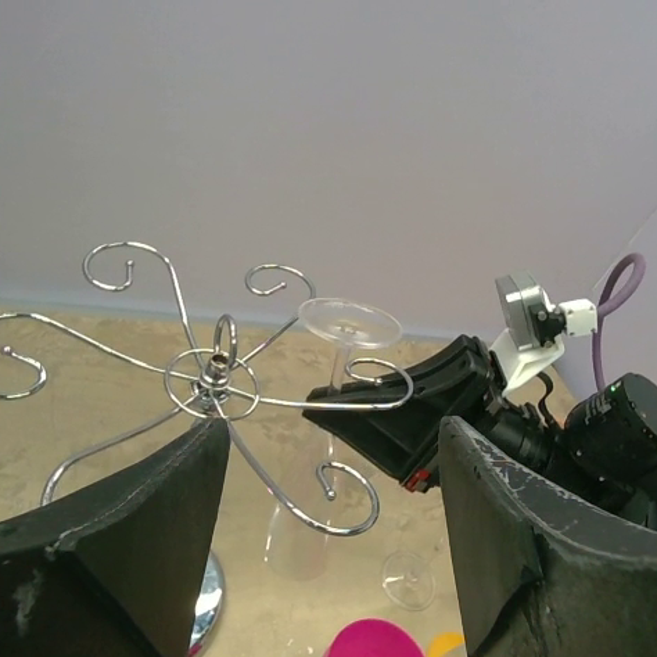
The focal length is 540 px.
Input: Figure out the distance from the fingertips to the pink bowl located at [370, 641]. I need it in millimeters.
Output: 345
